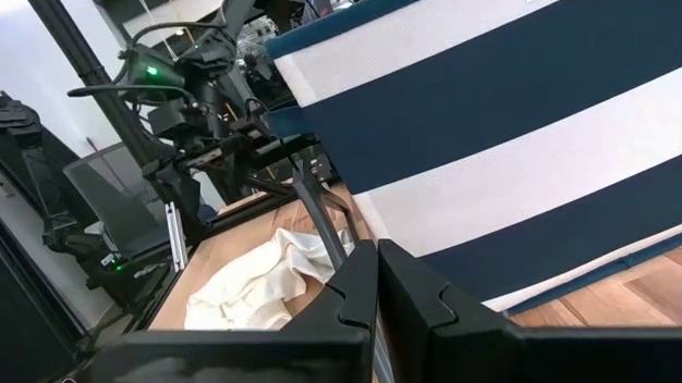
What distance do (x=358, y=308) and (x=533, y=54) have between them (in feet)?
0.538

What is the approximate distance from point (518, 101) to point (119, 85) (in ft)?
1.618

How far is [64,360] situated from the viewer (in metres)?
2.804

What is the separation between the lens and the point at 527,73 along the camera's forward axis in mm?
173

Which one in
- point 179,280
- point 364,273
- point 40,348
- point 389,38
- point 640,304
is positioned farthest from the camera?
point 40,348

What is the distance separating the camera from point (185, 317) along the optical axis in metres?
0.497

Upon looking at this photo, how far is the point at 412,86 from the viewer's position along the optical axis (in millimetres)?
174

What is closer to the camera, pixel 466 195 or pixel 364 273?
pixel 364 273

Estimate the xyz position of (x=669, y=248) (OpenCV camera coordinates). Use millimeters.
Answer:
(216, 38, 227)

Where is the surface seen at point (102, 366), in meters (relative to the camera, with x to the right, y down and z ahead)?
(-0.024, 0.017, 0.035)

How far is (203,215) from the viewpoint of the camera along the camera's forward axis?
0.877m

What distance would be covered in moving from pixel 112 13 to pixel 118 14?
0.047 m

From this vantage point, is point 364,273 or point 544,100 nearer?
point 364,273

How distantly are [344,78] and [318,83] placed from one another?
13 millimetres

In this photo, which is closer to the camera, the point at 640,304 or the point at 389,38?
the point at 389,38

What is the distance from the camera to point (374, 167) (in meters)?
0.191

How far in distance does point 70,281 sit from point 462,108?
3973 mm

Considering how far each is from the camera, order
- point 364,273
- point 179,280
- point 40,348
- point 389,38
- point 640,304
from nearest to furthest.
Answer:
point 364,273
point 389,38
point 640,304
point 179,280
point 40,348

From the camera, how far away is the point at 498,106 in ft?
0.593

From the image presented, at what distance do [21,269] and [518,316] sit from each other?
3.515 m

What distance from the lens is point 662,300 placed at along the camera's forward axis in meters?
0.250

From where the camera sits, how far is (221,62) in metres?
0.540

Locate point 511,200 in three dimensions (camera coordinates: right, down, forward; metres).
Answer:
(0.097, 0.005, 0.199)
